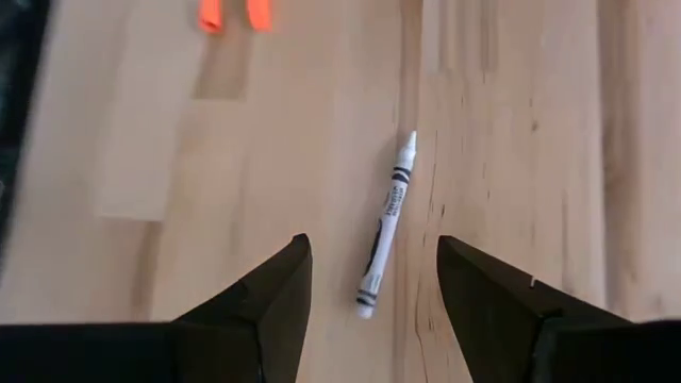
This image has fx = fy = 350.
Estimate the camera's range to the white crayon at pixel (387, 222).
16.5 cm

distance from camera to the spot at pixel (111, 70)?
20.2 cm

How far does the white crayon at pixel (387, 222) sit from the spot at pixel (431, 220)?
2.2 cm

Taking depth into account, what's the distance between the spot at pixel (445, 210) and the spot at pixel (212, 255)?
12.1 cm

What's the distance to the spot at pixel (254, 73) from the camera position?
19.1 cm

